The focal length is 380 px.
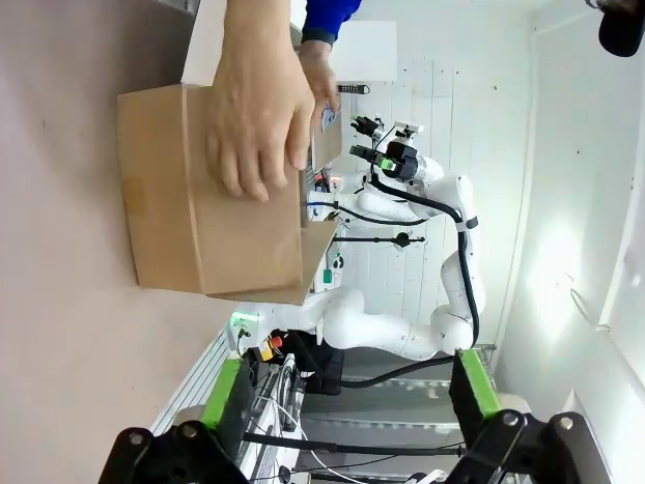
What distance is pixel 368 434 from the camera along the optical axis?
3.101 m

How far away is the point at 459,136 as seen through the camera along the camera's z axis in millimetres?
3332

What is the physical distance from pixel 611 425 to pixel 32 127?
283.0 centimetres

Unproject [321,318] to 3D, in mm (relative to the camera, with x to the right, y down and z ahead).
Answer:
(-2, 223, 1079)

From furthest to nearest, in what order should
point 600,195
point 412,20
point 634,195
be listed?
point 412,20
point 600,195
point 634,195

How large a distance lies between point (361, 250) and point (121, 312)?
3.362 m

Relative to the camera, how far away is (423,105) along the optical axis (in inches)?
130.47

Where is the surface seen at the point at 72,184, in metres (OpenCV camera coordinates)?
(-0.262, -0.060, 0.331)

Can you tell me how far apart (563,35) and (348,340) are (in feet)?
9.600

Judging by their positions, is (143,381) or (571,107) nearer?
(143,381)

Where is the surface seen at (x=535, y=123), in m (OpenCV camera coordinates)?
(2.015, -1.126, 3.055)

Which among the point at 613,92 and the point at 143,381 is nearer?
the point at 143,381

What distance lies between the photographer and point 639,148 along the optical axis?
156.1cm

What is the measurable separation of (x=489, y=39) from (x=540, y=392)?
3.251 m

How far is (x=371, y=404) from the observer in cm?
345.0

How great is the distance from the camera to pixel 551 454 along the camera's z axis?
0.079 metres

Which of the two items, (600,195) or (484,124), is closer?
(600,195)

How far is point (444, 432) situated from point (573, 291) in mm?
1687

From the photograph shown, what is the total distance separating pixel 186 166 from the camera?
0.386 m

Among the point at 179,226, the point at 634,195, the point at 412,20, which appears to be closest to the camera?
the point at 179,226

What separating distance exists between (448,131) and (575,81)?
1.344m

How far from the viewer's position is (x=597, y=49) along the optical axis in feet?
5.968

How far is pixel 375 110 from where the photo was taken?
344.5cm
